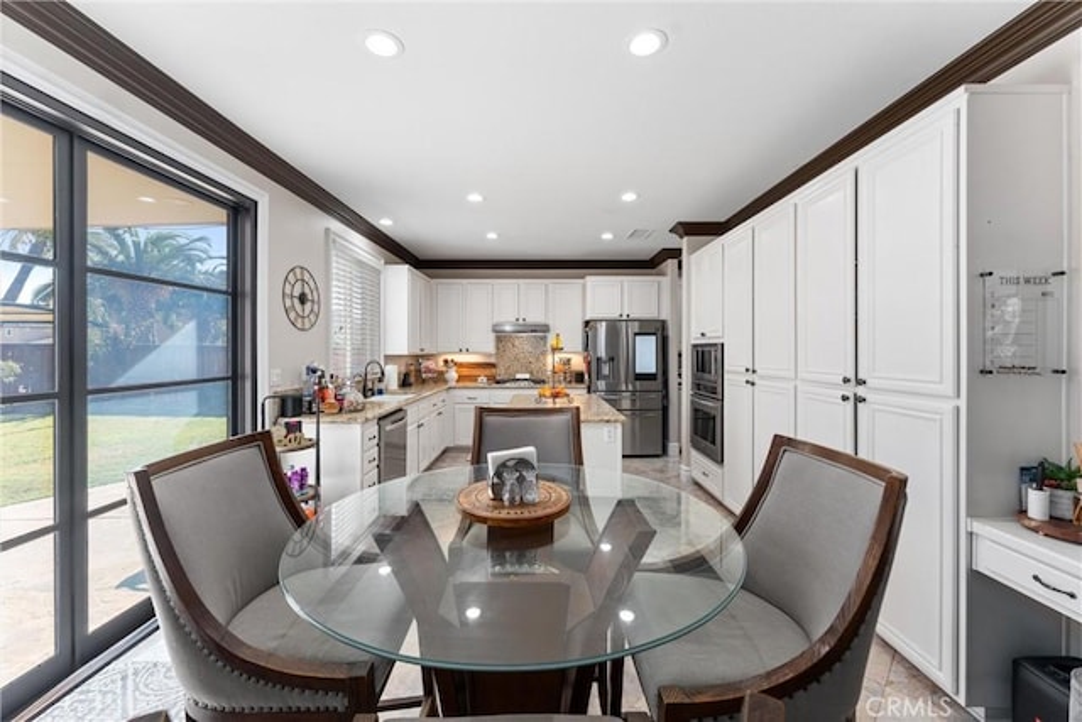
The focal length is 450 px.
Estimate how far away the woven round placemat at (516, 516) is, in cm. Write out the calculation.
Edge pixels: (456, 505), (570, 503)
Physical span ≈ 36.2 cm
Span in the image = √((570 − 456)² + (505 − 503)²) = 114 px
Depth = focal length × physical span ÷ span in the image = 450 × 36.2 ÷ 114 = 142.9 cm
